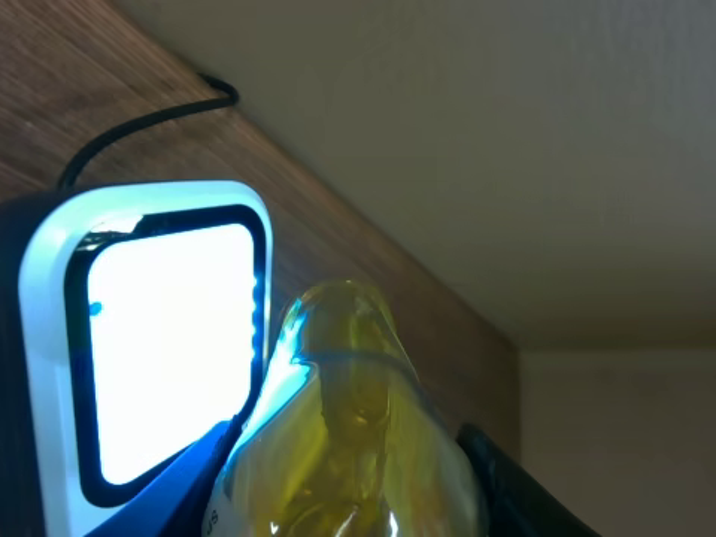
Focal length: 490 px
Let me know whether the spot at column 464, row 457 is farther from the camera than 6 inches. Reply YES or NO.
NO
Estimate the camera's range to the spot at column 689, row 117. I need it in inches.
about 10.7 inches
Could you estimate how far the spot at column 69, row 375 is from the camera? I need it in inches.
about 4.7 inches
